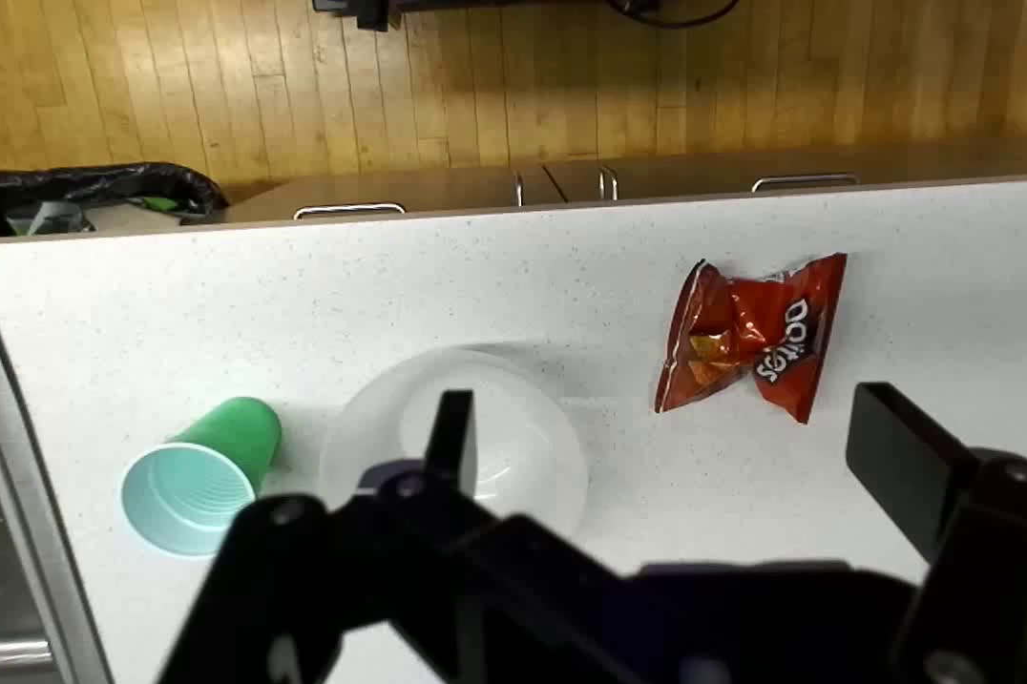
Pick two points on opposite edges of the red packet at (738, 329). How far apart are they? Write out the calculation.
Real size ≈ 11.3 cm
Opposite edges: (673, 316), (825, 348)
Size in the image = √((825 - 673)² + (348 - 316)²) = 155 px
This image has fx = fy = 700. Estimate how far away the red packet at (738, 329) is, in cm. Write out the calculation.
Distance = focal length · real size / size in the image = 700 · 11.3 / 155 = 51.0 cm
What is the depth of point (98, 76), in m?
1.23
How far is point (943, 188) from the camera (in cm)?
54.8
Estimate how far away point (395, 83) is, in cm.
125.1
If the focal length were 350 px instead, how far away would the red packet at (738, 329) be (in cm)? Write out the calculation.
Distance = focal length · real size / size in the image = 350 · 11.3 / 155 = 25.5 cm
